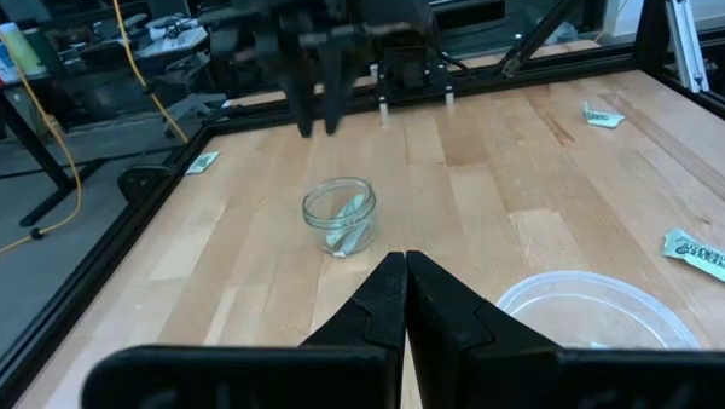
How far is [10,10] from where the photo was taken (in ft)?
9.625

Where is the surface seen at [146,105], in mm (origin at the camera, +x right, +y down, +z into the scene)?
(-1886, -861, 3428)

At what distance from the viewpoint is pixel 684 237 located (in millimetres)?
319

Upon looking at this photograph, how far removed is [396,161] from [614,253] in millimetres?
268

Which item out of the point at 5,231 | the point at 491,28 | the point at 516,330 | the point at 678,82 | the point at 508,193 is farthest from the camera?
the point at 5,231

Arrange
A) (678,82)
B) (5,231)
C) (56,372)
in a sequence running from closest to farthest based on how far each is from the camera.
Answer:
(56,372) → (678,82) → (5,231)

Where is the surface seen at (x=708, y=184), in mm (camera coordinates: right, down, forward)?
(335, -19, 369)

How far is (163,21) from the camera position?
7.811 feet

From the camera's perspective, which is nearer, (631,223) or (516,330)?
(516,330)

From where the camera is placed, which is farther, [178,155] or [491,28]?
[491,28]

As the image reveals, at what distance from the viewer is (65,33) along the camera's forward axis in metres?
1.891

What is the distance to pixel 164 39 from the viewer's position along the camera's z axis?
2.037 meters

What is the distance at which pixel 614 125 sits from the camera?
0.486m

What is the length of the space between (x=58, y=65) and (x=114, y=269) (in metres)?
2.023

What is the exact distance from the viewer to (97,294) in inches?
15.87

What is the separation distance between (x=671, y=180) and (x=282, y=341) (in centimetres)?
40.3

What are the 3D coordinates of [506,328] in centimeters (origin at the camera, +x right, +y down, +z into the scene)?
(2.4, 2.0, 6.3)

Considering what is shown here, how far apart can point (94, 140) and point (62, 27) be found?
1.702 metres

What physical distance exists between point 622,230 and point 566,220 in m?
0.046

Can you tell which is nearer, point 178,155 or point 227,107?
point 178,155

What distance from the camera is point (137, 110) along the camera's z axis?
3.439 m

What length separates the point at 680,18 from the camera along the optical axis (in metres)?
0.533

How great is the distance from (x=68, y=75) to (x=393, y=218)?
2.171 meters
